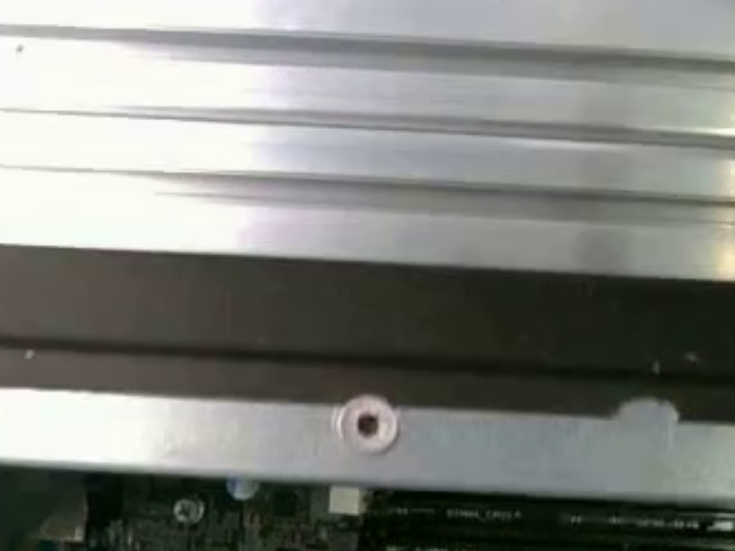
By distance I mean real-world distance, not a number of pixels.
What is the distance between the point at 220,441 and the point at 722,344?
42 mm

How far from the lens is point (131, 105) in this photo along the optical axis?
251 mm

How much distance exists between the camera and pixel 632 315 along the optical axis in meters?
0.071

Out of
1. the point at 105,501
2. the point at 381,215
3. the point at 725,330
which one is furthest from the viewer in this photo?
the point at 381,215

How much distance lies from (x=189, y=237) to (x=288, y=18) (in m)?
0.068

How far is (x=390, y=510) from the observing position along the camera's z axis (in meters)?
0.216

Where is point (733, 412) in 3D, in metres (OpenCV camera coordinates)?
(0.030, 0.011, 0.071)

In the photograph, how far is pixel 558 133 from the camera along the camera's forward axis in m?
0.251

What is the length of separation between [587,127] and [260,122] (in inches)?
3.65

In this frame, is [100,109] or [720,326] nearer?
[720,326]

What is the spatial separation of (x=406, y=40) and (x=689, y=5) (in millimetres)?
81

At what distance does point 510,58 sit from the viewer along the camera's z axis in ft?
0.823

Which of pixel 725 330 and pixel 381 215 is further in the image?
pixel 381 215

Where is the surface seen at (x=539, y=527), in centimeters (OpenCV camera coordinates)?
(4.3, 6.3, 21.5)

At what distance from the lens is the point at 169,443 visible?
2.86 inches

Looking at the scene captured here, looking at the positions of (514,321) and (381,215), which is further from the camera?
(381,215)

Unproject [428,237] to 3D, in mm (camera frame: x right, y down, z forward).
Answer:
(17, -10, 249)

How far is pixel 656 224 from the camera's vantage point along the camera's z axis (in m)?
0.249

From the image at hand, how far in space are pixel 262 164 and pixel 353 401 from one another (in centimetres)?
18.5

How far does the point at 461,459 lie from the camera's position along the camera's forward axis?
0.235 feet

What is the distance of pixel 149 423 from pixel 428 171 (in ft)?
0.608

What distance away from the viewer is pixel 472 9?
251 millimetres

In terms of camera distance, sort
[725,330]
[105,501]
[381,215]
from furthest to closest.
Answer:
[381,215] > [105,501] > [725,330]
